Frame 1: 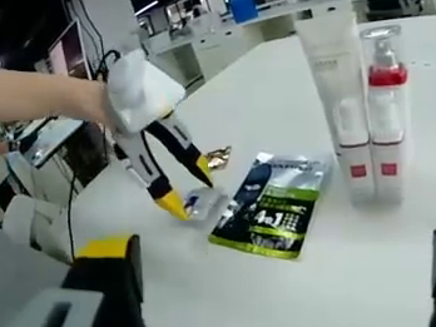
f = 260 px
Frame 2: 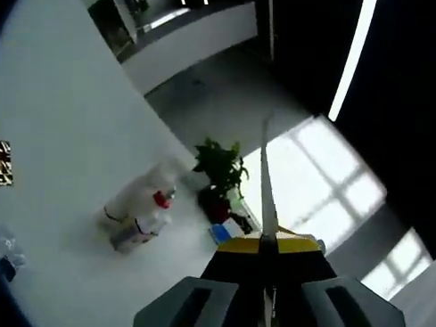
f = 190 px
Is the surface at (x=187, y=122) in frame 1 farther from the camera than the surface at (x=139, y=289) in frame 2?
Yes.
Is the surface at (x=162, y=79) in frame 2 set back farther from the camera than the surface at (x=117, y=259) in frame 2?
Yes.
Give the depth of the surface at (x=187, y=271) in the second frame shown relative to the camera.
458 mm.
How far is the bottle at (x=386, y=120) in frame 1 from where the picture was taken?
177 mm.
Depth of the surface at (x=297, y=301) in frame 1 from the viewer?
199 mm.
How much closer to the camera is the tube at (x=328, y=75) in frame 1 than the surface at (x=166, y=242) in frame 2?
258 mm.
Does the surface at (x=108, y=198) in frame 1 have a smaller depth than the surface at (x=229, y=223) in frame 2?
Yes.
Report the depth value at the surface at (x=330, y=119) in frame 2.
2461 mm.
